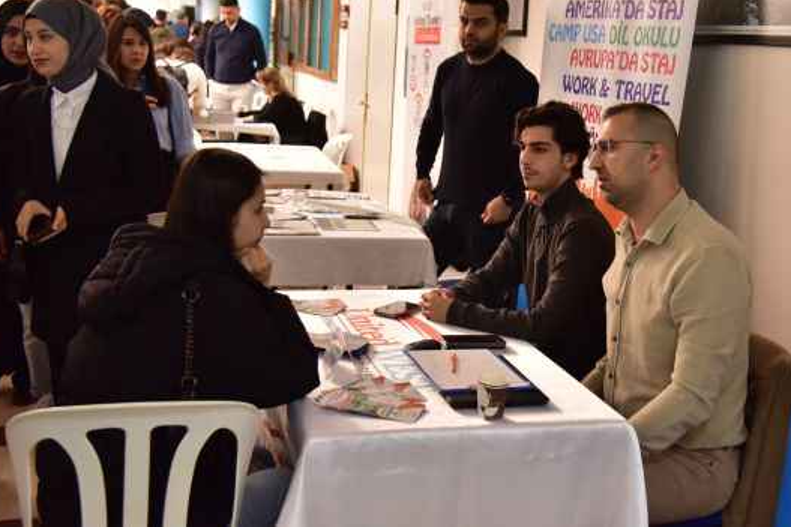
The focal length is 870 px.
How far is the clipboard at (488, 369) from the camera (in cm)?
178.8
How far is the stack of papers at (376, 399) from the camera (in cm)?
164.3
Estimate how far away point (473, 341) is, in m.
2.035
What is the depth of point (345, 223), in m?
3.320
